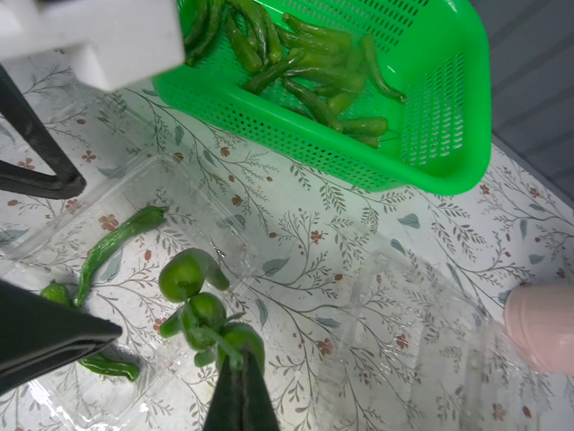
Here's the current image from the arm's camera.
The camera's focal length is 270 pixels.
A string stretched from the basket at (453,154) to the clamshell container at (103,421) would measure 39.6 cm.
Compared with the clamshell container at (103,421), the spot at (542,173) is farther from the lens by 33.6 cm.
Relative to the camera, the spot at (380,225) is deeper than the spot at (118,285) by 13.0 cm.
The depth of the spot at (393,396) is 29.9 cm.
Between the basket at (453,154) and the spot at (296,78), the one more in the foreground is the basket at (453,154).
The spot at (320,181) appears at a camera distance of 34.1 cm.
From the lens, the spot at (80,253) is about 21.8 cm away.
